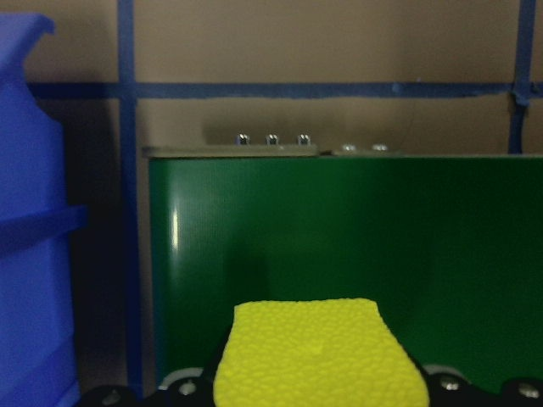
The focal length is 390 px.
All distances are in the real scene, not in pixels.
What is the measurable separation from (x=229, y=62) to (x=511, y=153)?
18.4 centimetres

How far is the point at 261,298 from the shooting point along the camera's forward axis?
0.185 metres

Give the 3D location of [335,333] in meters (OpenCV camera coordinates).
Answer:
(0.020, 0.043, 0.130)

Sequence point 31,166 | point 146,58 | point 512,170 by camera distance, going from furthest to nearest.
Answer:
1. point 146,58
2. point 31,166
3. point 512,170

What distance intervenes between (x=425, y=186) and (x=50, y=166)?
201mm

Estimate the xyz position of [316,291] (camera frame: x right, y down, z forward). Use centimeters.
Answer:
(1.9, 4.1, 18.5)

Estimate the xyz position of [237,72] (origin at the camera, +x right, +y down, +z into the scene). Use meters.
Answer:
(-0.023, -0.081, 0.241)

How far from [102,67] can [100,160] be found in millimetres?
57

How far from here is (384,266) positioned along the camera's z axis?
0.185 metres

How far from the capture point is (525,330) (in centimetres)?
18.7

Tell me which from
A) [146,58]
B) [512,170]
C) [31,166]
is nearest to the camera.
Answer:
[512,170]

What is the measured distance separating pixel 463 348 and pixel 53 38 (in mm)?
288

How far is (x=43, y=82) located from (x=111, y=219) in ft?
0.307

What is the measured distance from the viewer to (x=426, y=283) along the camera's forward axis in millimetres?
186

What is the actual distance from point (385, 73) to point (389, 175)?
0.092 metres

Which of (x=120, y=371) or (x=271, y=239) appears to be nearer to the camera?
(x=271, y=239)

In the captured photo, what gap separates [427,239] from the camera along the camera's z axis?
183mm

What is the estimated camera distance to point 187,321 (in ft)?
0.610

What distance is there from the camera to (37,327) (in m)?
0.209

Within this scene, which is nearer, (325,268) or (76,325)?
(325,268)

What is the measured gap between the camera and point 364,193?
180 mm

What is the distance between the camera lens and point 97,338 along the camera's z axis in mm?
259
